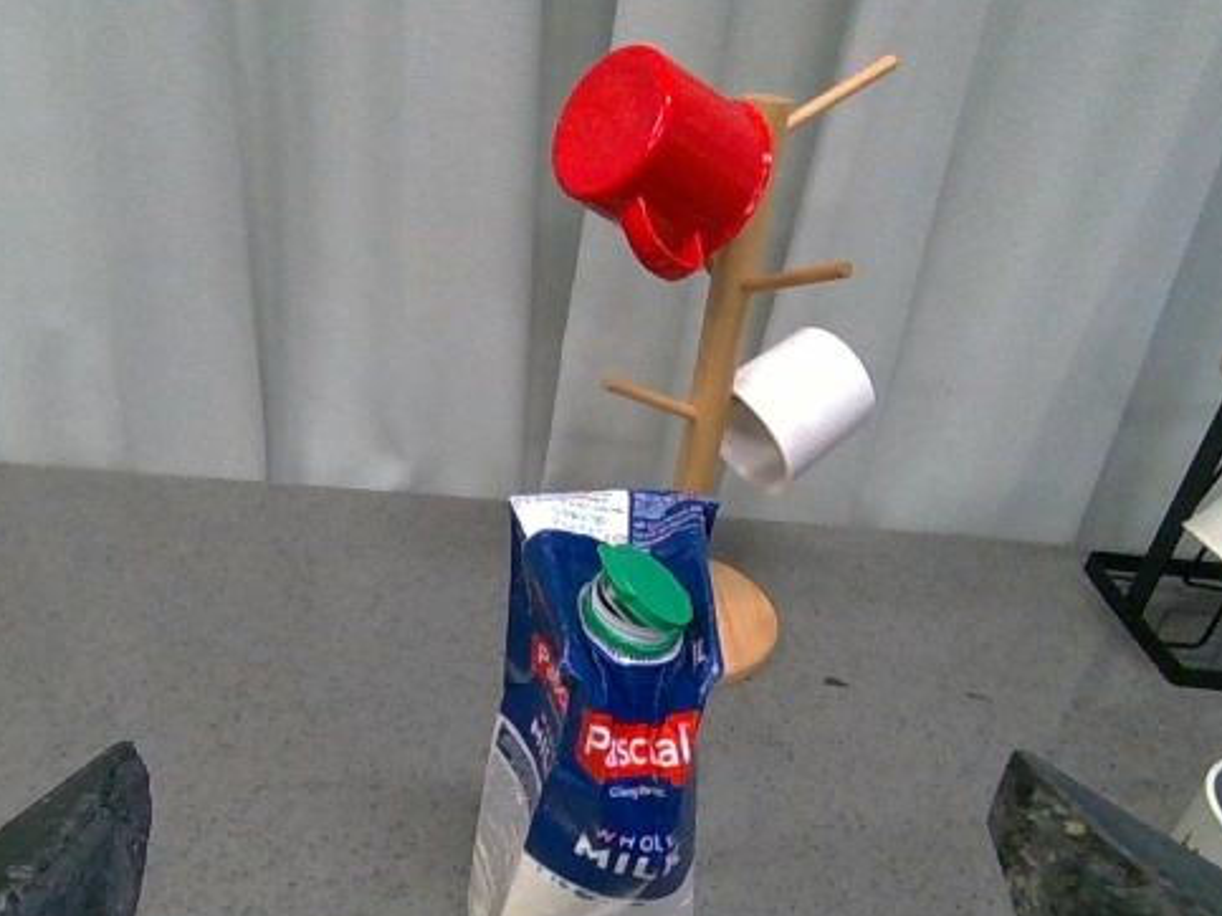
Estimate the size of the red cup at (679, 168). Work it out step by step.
Real size ~ 9.1 cm
Edges: (584, 79), (741, 226)
Size in pixels = sqrt((741 - 584)**2 + (226 - 79)**2) = 215 px
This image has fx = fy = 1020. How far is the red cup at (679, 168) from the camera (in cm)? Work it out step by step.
Distance from the camera = focal length * real size / size in pixels = 1020 * 9.1 / 215 = 43.2 cm
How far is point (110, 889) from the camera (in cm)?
8.9
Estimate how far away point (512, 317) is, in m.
0.653
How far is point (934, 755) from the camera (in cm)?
52.9
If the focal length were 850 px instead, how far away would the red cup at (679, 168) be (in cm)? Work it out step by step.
Distance from the camera = focal length * real size / size in pixels = 850 * 9.1 / 215 = 36.0 cm
